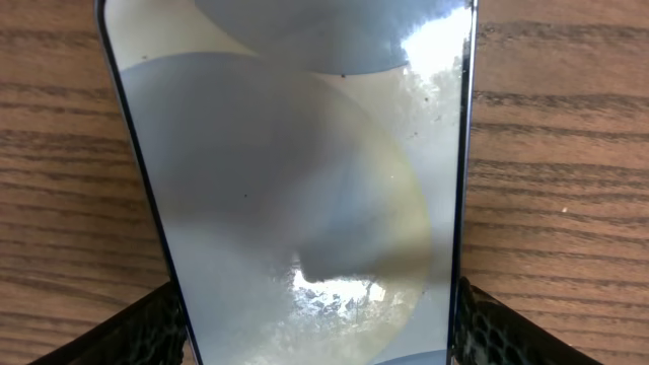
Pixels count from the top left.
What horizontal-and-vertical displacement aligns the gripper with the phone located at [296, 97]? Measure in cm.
0.5 centimetres to the left, then 5.7 centimetres up
